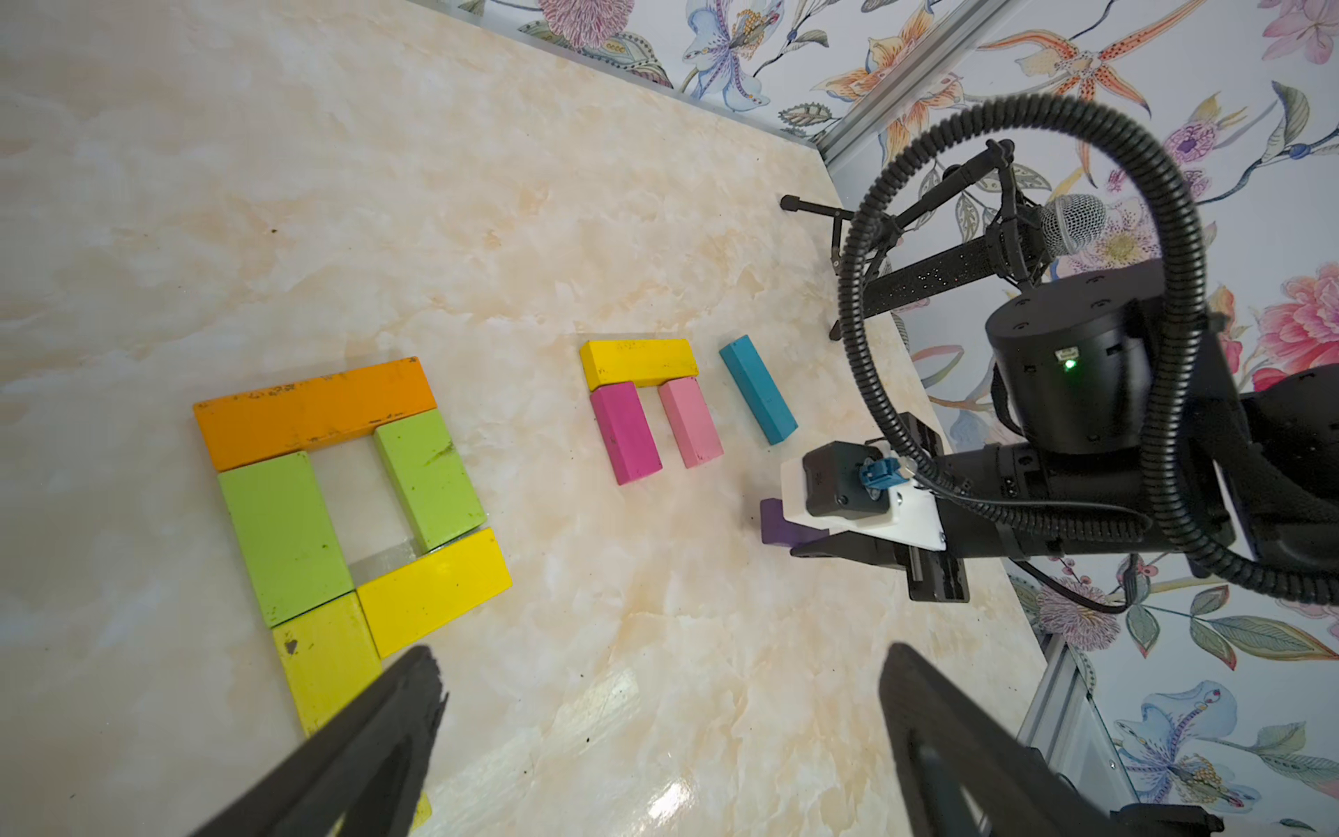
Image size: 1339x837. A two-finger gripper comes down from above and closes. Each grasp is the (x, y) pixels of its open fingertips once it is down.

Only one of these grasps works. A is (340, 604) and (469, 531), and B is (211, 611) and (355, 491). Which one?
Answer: B

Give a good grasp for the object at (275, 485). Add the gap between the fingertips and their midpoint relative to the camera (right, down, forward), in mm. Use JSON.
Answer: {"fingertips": [[372, 515], [481, 471]], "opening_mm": 52, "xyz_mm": [-115, 39, 233]}

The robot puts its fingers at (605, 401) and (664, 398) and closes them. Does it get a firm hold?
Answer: No

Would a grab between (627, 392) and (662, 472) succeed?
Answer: No

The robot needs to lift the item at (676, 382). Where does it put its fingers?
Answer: [[626, 330], [647, 408]]

